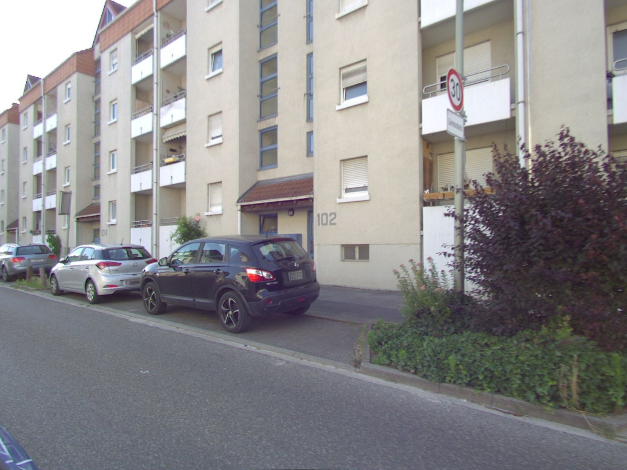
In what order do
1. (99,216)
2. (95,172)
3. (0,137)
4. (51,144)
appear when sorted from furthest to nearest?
(0,137) → (51,144) → (95,172) → (99,216)

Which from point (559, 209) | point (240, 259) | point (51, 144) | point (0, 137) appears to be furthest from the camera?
point (0, 137)

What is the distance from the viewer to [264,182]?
49.7 feet

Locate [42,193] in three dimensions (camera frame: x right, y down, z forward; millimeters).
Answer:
(-19903, -2988, 28088)

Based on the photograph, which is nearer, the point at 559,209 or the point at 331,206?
the point at 559,209

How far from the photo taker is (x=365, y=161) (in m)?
11.3

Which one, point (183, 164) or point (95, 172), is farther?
point (95, 172)

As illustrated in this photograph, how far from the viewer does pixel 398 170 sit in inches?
416

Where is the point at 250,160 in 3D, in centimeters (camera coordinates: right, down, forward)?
(-245, -284, 1523)

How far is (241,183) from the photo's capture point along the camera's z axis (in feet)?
48.5

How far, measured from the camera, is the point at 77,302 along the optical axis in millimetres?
9848

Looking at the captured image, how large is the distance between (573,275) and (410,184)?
663cm

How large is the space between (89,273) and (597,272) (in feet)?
33.5

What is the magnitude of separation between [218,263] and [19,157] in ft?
127

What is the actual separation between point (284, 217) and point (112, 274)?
6529 mm

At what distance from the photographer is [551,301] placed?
4242 mm

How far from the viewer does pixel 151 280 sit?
27.6ft

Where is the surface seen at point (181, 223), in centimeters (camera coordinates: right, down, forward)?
(-533, -45, 1563)

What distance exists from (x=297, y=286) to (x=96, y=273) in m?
5.69

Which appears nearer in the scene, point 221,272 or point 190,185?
point 221,272

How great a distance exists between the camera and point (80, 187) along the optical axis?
24752 mm

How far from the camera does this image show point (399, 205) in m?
10.5

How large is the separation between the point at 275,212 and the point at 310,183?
2.27m
